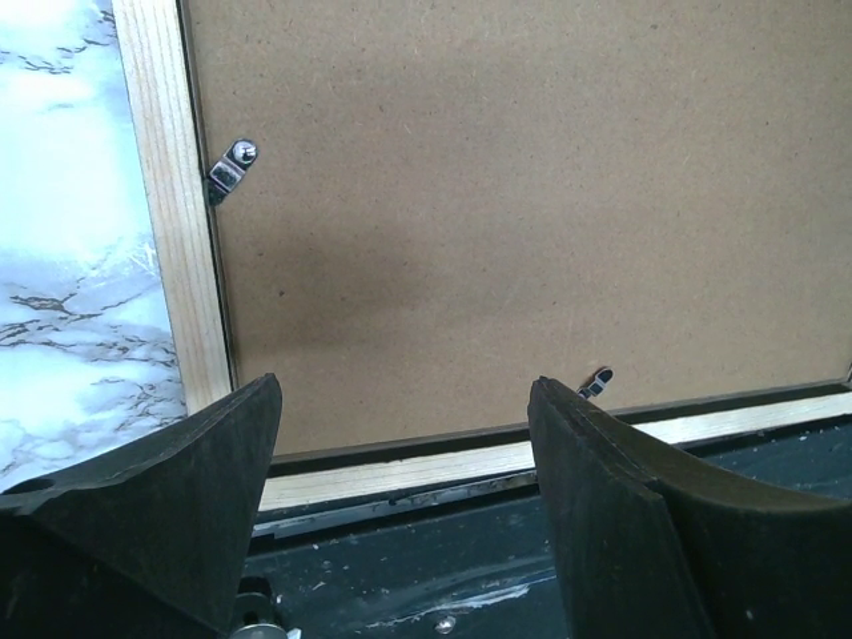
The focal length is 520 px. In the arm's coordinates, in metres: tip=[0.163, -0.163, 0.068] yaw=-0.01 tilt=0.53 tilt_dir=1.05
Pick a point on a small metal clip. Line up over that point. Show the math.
Small metal clip: pixel (229, 169)
Spot straight below the gripper: (371, 316)
Error right in the image ≈ -0.043 m
Error up in the image ≈ 0.057 m
Image right, in the arm's axes = (cos(yaw), sin(yaw)) = (cos(-0.01), sin(-0.01)) = (1.000, -0.010)
Image up, in the arm's axes = (-sin(yaw), cos(yaw)) = (0.010, 1.000)
Move = error right × image right + error up × image up = -0.043 × (1.000, -0.010) + 0.057 × (0.010, 1.000) = (-0.042, 0.057) m
New position = tip + move = (0.163, -0.163) + (-0.042, 0.057) = (0.121, -0.106) m
Length of the move = √((-0.042)² + 0.057²) = 0.071 m
Lined up to begin with (within 0.02 m)? 0.071 ≥ 0.02, so no
